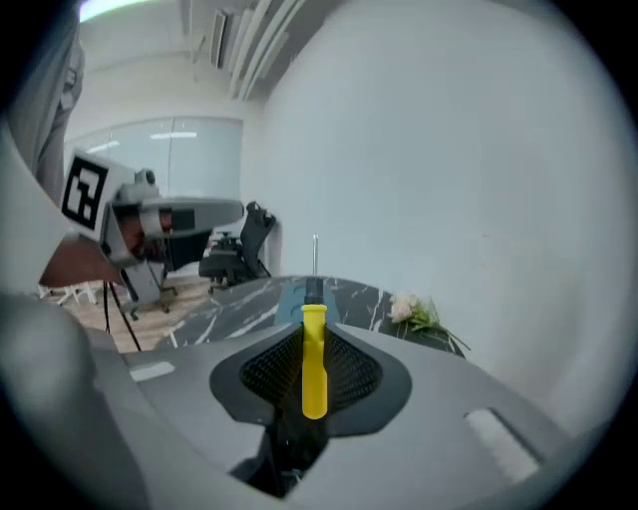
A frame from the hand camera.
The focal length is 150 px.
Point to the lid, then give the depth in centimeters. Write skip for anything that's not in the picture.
skip

Which would the camera see as farther away: the point at x=283, y=121 or the point at x=443, y=179?
the point at x=283, y=121

Which of the point at x=229, y=273 and the point at x=386, y=156 is at the front, depth-wise?
the point at x=386, y=156

Work out how far the screwdriver is from the camera's viewpoint. Write skip for anything that's not in the picture.
9.4 centimetres

